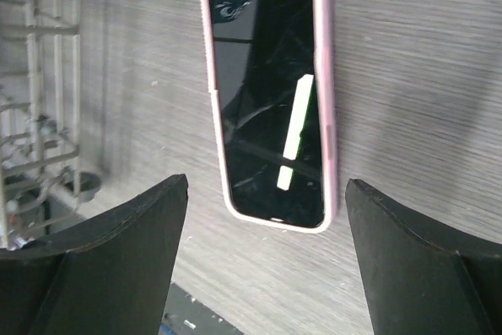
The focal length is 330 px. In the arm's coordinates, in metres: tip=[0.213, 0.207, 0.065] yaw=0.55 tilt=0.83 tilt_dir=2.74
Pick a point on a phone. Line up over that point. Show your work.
Phone: pixel (267, 15)
Spot straight below the gripper: (306, 164)
Offset right in the image ≈ -0.024 m
Offset up in the image ≈ 0.079 m
Image right, in the arm's axes = (cos(yaw), sin(yaw)) = (cos(0.55), sin(0.55)) = (0.853, 0.523)
Image up, in the arm's axes = (-sin(yaw), cos(yaw)) = (-0.523, 0.853)
Move = offset right × image right + offset up × image up = -0.024 × (0.853, 0.523) + 0.079 × (-0.523, 0.853) = (-0.062, 0.055) m
New position = tip + move = (0.213, 0.207) + (-0.062, 0.055) = (0.151, 0.262) m
Distance to move = √((-0.062)² + 0.055²) = 0.083 m
Already lined up (within 0.02 m)? 0.083 ≥ 0.02, so no
